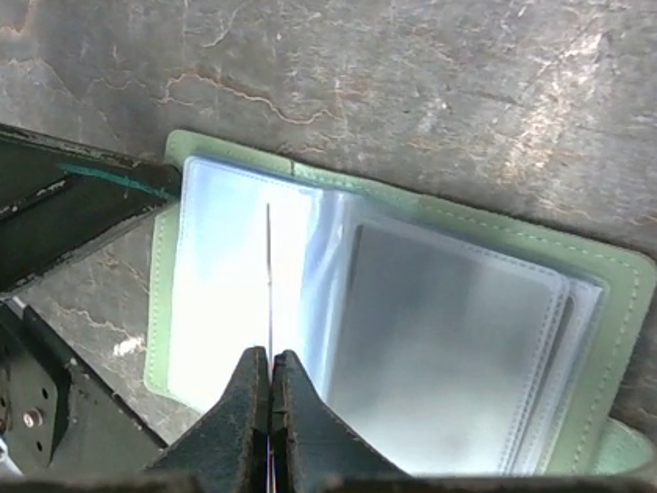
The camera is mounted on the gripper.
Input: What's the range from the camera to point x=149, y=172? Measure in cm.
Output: Approximately 21.1 cm.
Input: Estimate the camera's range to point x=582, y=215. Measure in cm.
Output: Approximately 14.8 cm.
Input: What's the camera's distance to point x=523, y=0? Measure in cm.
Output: Approximately 14.7 cm.
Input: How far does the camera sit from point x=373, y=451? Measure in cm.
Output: Approximately 8.7 cm.
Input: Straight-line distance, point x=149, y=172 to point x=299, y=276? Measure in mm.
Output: Approximately 65 mm.
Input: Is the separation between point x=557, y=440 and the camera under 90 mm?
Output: No.
